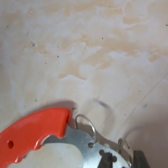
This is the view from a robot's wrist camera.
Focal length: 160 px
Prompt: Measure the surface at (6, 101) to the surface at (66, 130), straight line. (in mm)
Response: 77 mm

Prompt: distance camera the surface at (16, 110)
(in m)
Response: 0.173 m

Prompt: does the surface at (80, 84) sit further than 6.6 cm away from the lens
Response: yep

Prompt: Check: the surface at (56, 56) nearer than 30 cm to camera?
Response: yep

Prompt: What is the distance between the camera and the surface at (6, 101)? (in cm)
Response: 18.2 cm

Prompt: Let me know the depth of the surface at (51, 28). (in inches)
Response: 6.5 in

